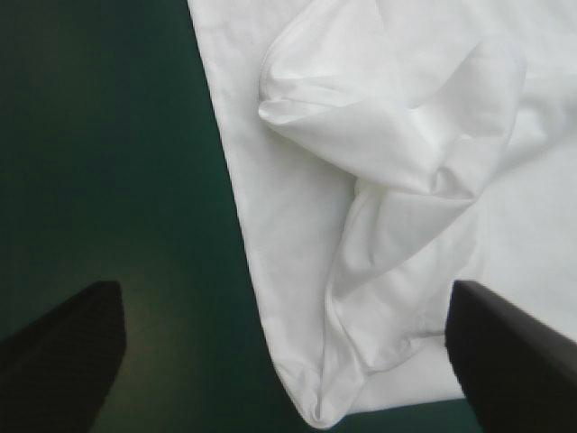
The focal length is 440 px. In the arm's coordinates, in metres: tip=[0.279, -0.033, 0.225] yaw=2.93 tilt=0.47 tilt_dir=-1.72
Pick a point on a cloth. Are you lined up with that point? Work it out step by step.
Cloth: at (398, 134)
Spot straight below the gripper: (296, 272)
Offset right in the image ≈ 0.056 m
Offset up in the image ≈ 0.072 m
Image right, in the arm's axes = (cos(yaw), sin(yaw)) = (cos(2.93), sin(2.93)) = (-0.978, 0.210)
Image up, in the arm's axes = (-sin(yaw), cos(yaw)) = (-0.210, -0.978)
Move = offset right × image right + offset up × image up = 0.056 × (-0.978, 0.210) + 0.072 × (-0.210, -0.978) = (-0.070, -0.059) m
Target = tip + move = (0.279, -0.033) + (-0.070, -0.059) = (0.209, -0.092) m
Distance to move = √((-0.070)² + (-0.059)²) = 0.092 m
Lined up (within 0.02 m)? 0.092 ≥ 0.02, so no
